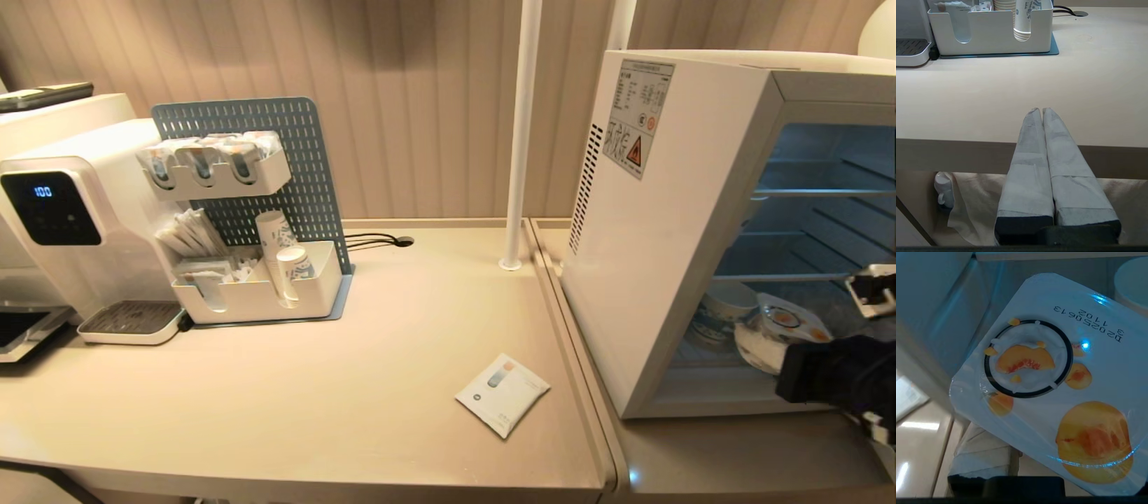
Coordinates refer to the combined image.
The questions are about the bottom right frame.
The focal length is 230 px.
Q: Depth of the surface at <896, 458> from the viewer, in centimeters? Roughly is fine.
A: 32
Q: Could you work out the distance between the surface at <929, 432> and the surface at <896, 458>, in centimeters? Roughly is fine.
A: 5
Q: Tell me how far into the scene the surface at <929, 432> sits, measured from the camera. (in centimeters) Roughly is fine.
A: 33
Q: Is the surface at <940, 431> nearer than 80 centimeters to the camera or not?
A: Yes.
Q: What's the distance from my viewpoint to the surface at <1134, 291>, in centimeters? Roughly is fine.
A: 21
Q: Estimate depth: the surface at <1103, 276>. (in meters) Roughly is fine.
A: 0.29
